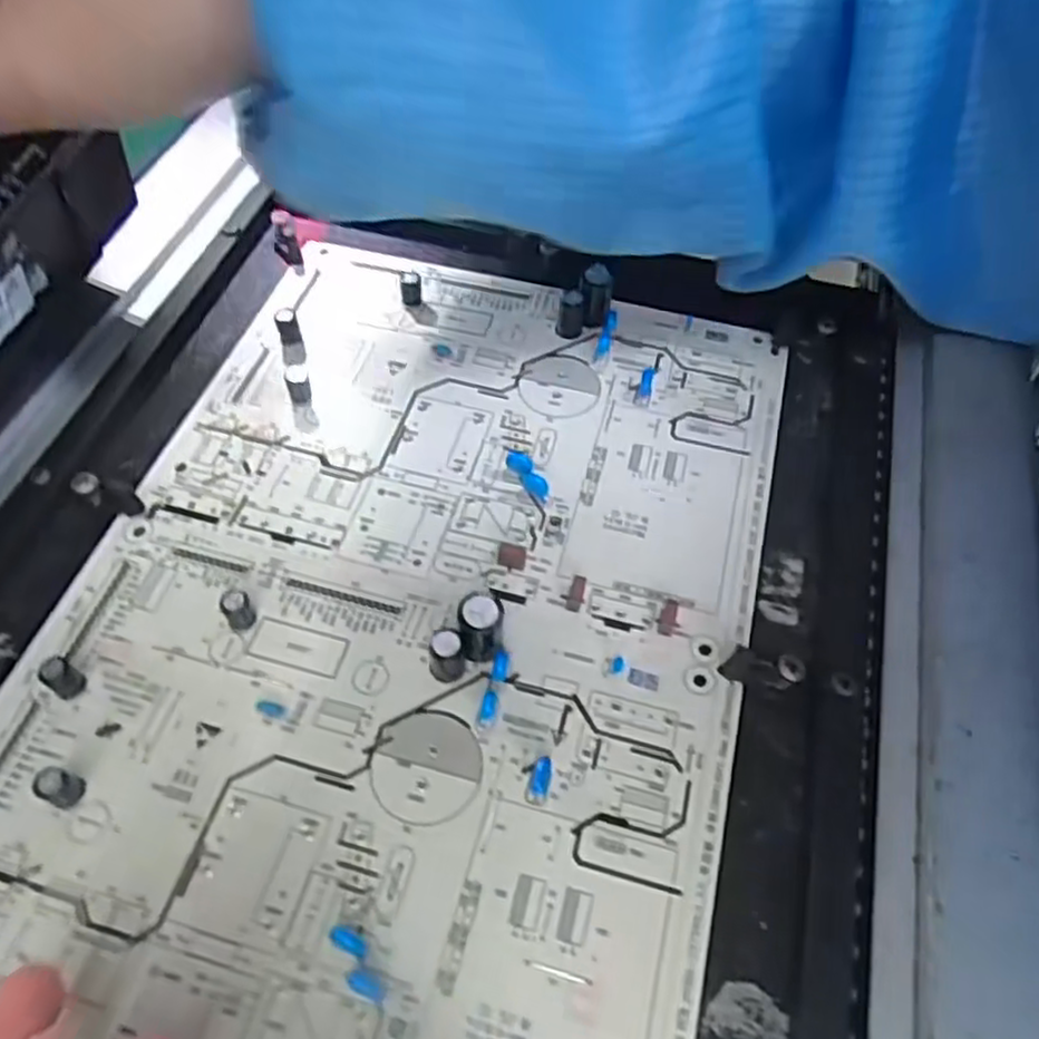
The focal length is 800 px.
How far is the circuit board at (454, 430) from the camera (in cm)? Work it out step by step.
Opposite edges: (140, 488), (756, 610)
Real size ≈ 21.5 cm
Apparent size = √((756 − 140)² + (610 − 488)²) = 628 px
Distance = focal length × real size ÷ apparent size = 800 × 21.5 ÷ 628 = 27.4 cm
